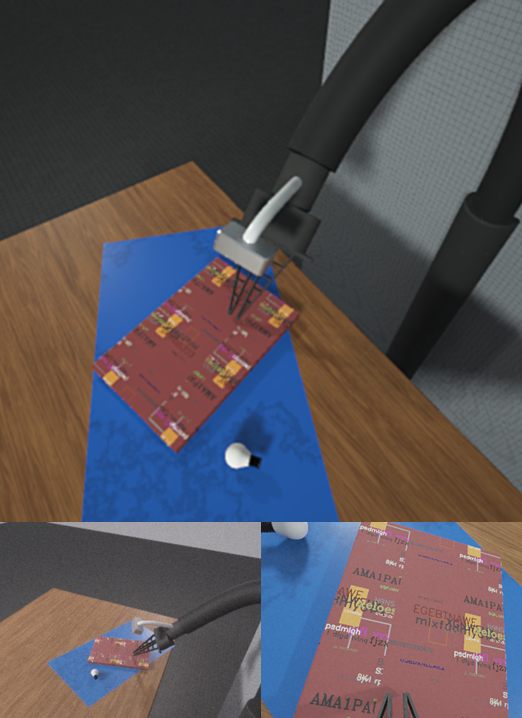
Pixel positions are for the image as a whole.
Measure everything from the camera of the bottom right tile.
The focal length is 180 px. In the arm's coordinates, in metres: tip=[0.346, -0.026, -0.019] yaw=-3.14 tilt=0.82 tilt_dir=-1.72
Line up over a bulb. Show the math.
Bulb: pixel (284, 524)
Where the gripper would land, going straight down: (396, 695)
Gap right in the image ≈ -0.093 m
Gap up in the image ≈ 0.134 m
Image right, in the arm's axes = (cos(yaw), sin(yaw)) = (cos(-3.14), sin(-3.14)) = (-1.000, -0.002)
Image up, in the arm's axes = (-sin(yaw), cos(yaw)) = (0.002, -1.000)
Move = gap right · image right + gap up · image up = -0.093 · (-1.000, -0.002) + 0.134 · (0.002, -1.000) = (0.093, -0.134) m
Goal = tip + move = (0.346, -0.026) + (0.093, -0.134) = (0.439, -0.160) m
Length of the move = √(0.093² + (-0.134)²) = 0.163 m
Lined up to begin with (within 0.02 m)? 0.163 ≥ 0.02, so no
